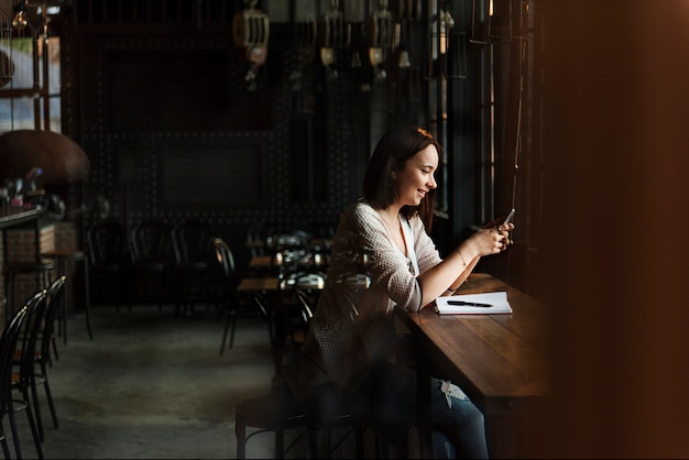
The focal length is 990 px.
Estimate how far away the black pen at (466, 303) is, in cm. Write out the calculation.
Edge pixels: (446, 302), (492, 305)
Physical span parallel to the image plane ≈ 14.4 cm
Span in pixels = √((492 − 446)² + (305 − 302)²) = 46 px
Depth = focal length × physical span / span in pixels = 990 × 14.4 / 46 = 309.9 cm
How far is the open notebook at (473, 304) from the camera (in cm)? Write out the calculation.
Edge pixels: (434, 303), (509, 302)
Physical span parallel to the image plane ≈ 23.0 cm
Span in pixels = √((509 − 434)² + (303 − 302)²) = 75 px
Depth = focal length × physical span / span in pixels = 990 × 23.0 / 75 = 303.6 cm
